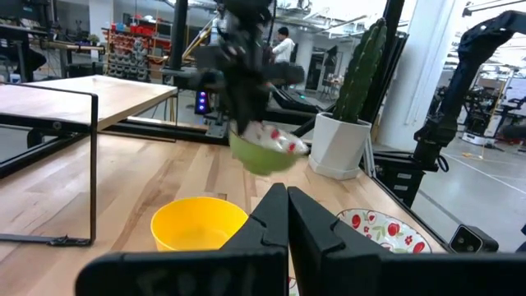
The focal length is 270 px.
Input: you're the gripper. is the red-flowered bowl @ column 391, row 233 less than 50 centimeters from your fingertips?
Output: yes
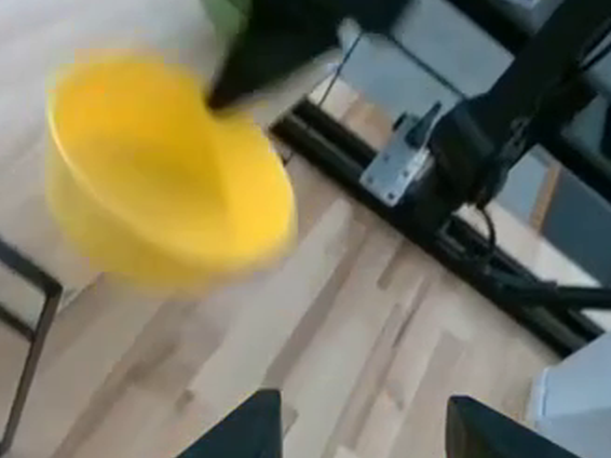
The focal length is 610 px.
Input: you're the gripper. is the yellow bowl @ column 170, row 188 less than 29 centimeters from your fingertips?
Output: yes
